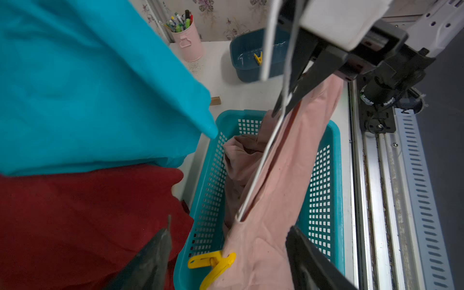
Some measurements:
Would the basket near (319, 221) be on the left or right hand side of a person facing the camera head-on?
Left.
In a horizontally flipped, selfie-style version of this photo, is the basket near (319, 221) on the left or right?
Left.
